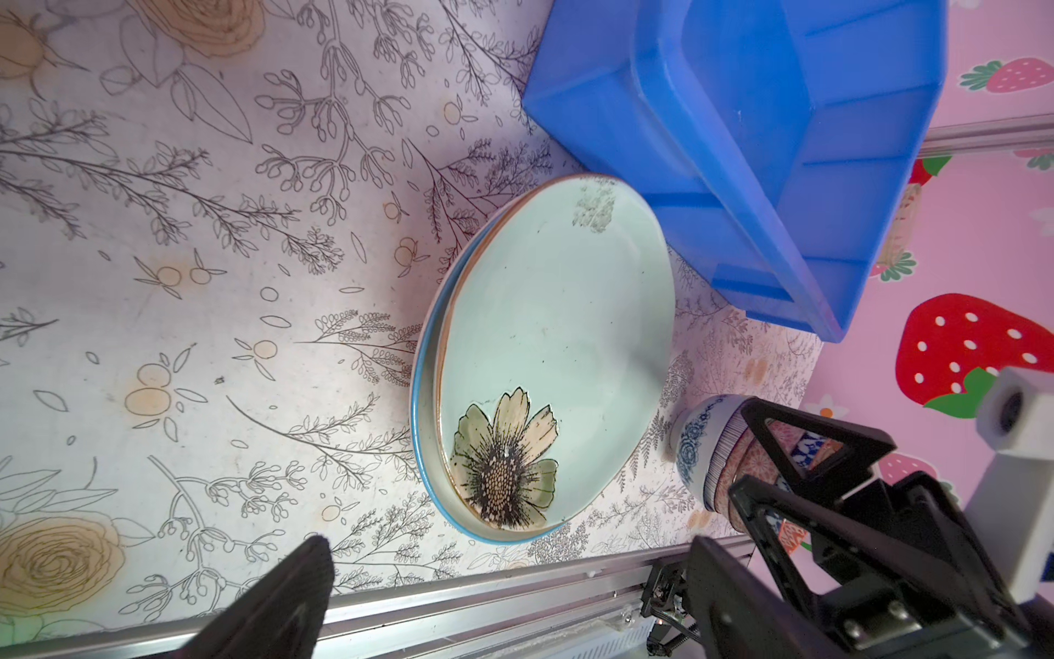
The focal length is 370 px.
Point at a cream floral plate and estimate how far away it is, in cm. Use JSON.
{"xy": [558, 321], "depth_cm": 22.4}
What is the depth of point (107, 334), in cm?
13.2
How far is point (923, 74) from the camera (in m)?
0.33
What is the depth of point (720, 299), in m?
0.39
